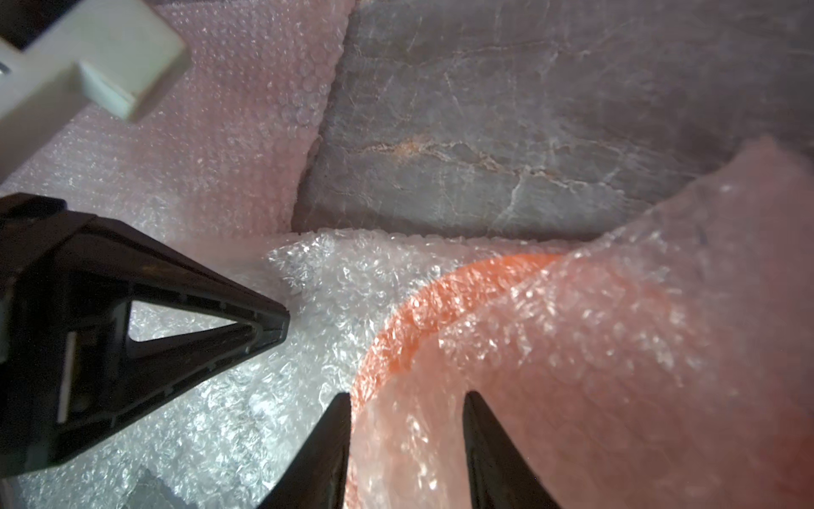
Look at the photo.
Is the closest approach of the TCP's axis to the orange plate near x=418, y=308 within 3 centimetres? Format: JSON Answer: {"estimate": true}
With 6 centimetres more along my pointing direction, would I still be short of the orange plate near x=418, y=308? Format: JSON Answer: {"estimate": false}
